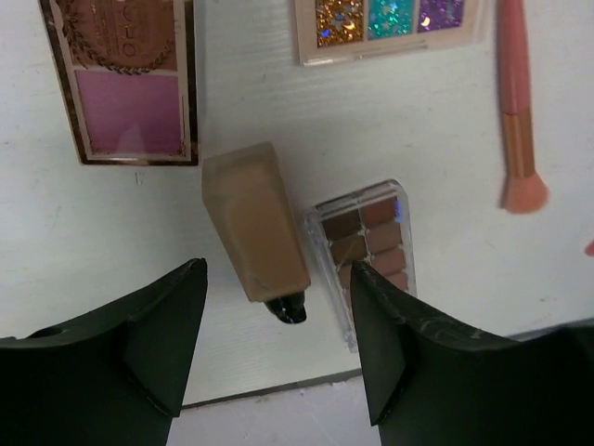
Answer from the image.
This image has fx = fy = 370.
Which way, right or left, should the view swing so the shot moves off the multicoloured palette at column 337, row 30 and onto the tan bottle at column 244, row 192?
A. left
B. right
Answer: A
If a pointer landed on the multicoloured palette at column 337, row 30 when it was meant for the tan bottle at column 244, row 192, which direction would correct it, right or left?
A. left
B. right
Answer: A
